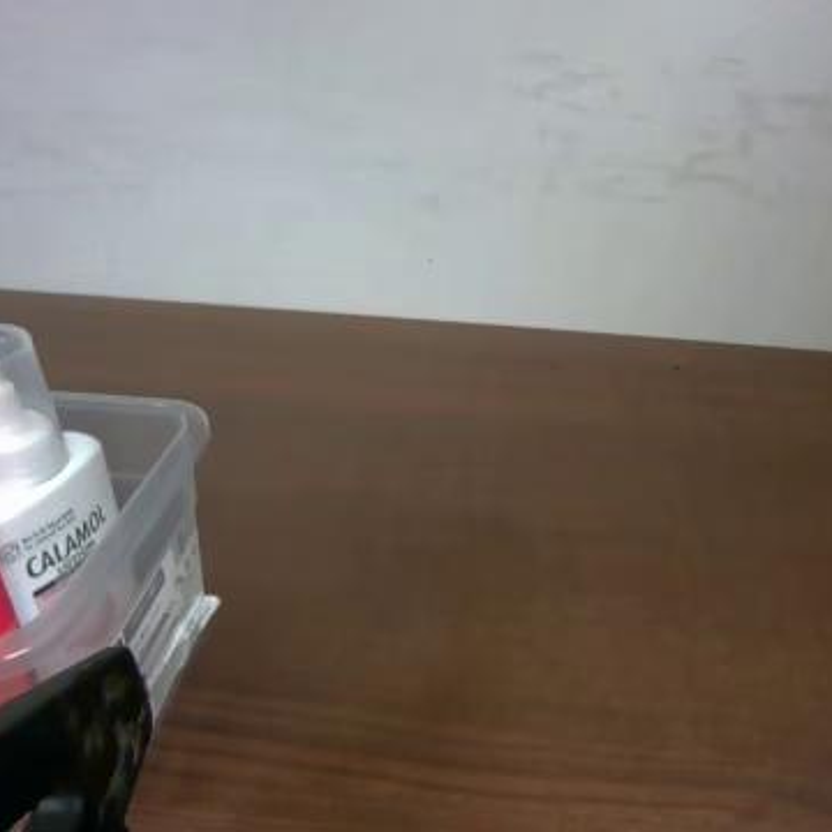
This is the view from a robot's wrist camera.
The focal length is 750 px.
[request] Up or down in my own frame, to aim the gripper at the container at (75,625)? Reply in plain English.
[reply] For pointing at the container at (75,625), the required vertical shift in the tool frame is down.
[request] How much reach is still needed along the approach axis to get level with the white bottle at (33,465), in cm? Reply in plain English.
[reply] The fingertips would come level with the white bottle at (33,465) after a forward move of 12.9 cm.
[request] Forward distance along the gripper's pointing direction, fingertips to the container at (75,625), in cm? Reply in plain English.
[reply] The fingertips would come level with the container at (75,625) after a forward move of 8.8 cm.
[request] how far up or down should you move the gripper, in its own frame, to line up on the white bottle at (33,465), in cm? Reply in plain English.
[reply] For the arm to point straight at the white bottle at (33,465), its up/down shift in the gripper's frame is 3.9 cm down.
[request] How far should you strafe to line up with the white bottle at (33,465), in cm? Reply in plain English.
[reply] The TCP must translate sideways to align with the white bottle at (33,465), by 14.7 cm left.
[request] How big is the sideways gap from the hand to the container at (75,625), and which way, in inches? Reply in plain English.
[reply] The left-right offset of the container at (75,625) with respect to the end effector is 4.6 in left.
